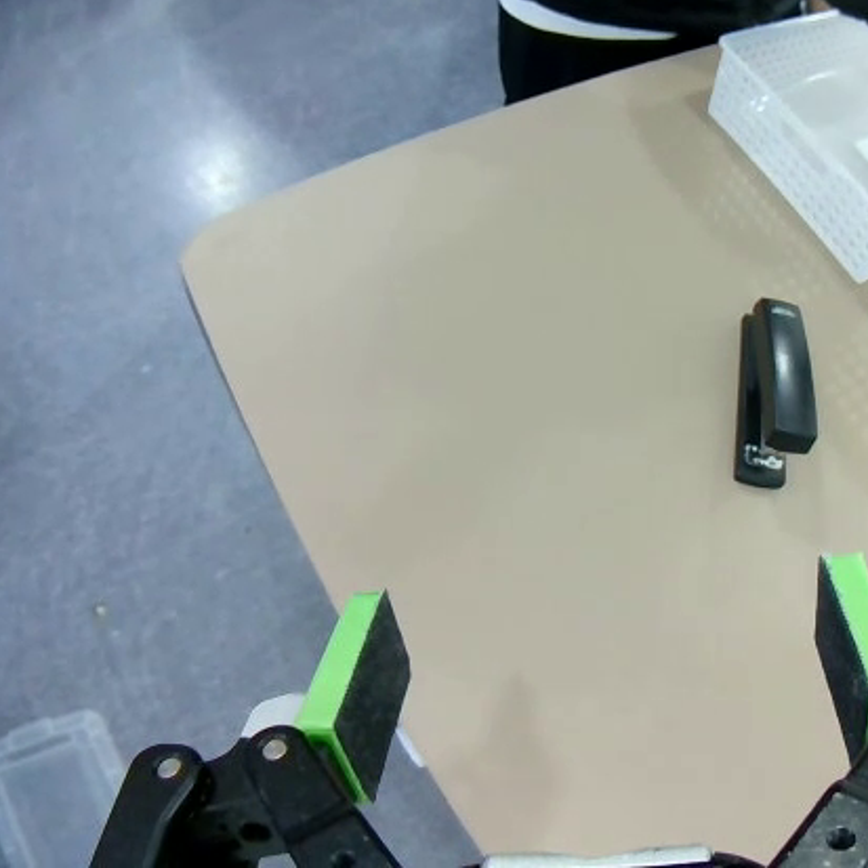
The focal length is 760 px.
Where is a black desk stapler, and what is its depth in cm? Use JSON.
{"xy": [778, 404], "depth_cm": 42.1}
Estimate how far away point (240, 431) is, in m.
1.344
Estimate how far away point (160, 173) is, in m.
1.589
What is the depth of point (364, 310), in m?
0.476
